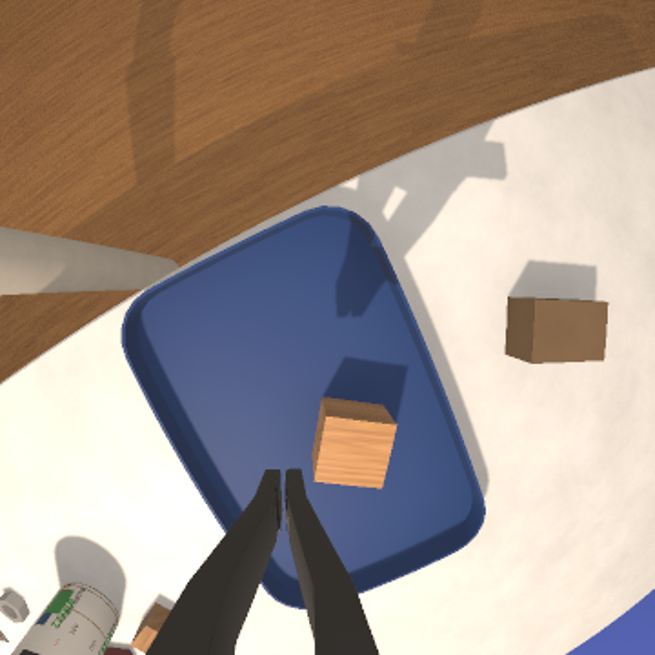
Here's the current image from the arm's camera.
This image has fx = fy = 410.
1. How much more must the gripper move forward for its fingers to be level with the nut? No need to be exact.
~102 millimetres.
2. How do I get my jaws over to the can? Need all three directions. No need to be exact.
184 millimetres to the left / 182 millimetres down / 60 millimetres forward.
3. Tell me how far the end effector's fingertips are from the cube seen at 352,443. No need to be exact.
~77 millimetres.
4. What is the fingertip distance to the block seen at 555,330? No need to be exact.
~196 millimetres.
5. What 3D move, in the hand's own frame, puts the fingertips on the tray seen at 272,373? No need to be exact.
13 millimetres to the left / 28 millimetres up / 109 millimetres forward.
